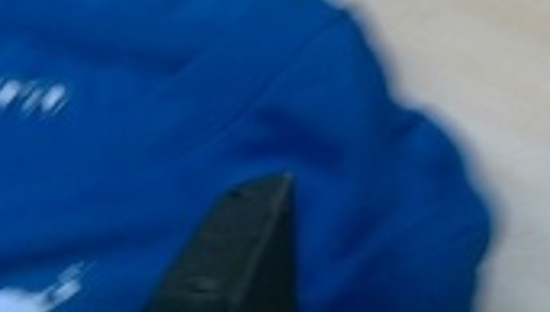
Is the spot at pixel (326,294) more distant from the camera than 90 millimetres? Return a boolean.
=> True
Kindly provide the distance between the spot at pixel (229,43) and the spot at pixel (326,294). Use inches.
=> My estimate is 2.6 inches.
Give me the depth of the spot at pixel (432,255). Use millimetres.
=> It's roughly 144 millimetres from the lens.
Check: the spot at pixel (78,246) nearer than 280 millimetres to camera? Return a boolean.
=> True
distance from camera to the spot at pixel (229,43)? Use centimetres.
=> The depth is 17.3 centimetres.
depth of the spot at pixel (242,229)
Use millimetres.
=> Depth: 88 millimetres.
